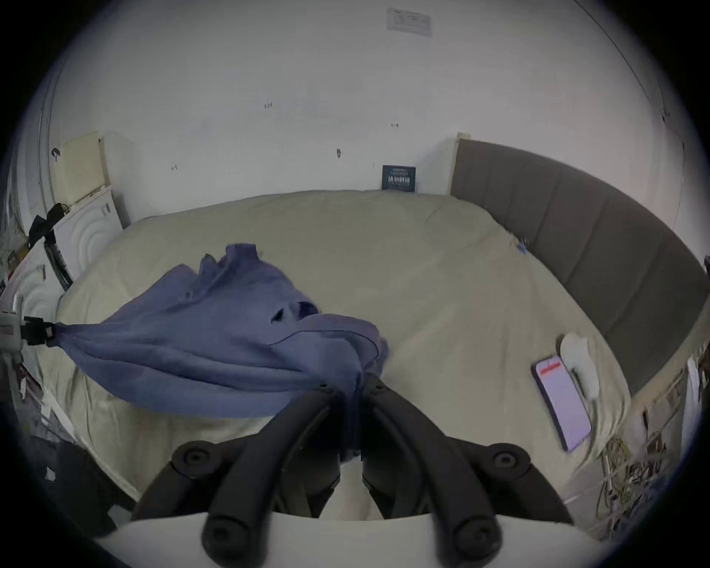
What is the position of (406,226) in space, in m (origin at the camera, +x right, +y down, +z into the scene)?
(0.146, -0.165, 0.574)

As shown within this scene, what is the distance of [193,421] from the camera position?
0.587ft

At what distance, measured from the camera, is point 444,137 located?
0.84 m

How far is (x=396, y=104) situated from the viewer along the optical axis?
2.442 feet

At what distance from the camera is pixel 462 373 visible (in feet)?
0.80

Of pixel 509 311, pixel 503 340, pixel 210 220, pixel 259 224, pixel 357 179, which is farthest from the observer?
pixel 357 179

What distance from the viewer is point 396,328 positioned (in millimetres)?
305

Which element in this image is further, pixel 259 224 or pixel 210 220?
pixel 210 220

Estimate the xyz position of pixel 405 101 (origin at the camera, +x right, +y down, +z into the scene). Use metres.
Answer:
(0.240, -0.870, 0.734)

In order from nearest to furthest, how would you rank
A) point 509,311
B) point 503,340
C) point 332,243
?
point 503,340 < point 509,311 < point 332,243

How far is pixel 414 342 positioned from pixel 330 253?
273 millimetres

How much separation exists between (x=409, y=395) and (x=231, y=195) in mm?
1215

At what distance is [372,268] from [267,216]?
47.3cm

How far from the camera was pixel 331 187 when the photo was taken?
1001 millimetres

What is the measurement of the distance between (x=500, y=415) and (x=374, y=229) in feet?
1.66

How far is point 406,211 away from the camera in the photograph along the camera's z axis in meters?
0.68

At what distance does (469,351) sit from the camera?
26.9 cm

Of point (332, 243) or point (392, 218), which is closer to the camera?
point (332, 243)

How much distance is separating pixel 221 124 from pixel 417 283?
1179mm

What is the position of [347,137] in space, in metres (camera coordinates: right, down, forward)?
(-0.035, -0.706, 0.848)

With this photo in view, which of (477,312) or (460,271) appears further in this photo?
(460,271)

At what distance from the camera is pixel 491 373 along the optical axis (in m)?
0.24

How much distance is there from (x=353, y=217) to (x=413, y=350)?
1.571 feet
